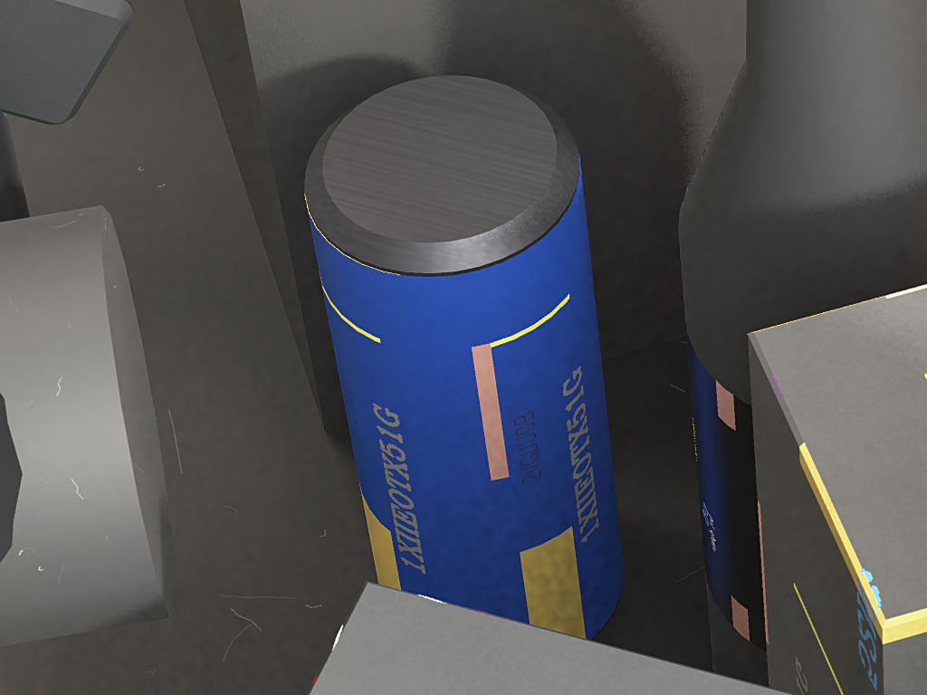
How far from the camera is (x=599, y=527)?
73.9 cm

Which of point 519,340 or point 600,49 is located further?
point 600,49

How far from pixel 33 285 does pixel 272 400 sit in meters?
0.285

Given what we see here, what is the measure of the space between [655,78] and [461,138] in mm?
91

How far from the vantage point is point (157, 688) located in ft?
2.517

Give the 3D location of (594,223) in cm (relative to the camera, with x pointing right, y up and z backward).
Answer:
(2.9, 2.7, -78.5)

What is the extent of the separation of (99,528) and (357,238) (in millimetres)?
147

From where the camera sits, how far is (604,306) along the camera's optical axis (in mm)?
805

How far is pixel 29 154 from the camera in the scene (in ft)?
2.895

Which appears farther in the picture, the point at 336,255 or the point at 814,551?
the point at 336,255

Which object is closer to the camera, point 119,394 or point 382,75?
point 119,394

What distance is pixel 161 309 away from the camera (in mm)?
842

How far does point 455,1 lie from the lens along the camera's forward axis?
0.727 metres

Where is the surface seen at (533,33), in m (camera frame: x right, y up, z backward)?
(0.015, 0.065, -0.739)

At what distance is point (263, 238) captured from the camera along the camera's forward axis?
2.776ft

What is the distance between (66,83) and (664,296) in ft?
0.627

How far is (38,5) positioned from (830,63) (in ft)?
0.489

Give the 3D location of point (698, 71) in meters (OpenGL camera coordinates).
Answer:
(0.050, 0.059, -0.760)

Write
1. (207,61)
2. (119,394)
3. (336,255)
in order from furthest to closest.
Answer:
(207,61) → (336,255) → (119,394)

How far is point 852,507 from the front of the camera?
527 millimetres

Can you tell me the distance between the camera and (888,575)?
518 mm

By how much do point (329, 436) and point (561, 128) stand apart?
0.497 ft

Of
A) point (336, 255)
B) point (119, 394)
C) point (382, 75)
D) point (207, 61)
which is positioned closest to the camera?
point (119, 394)
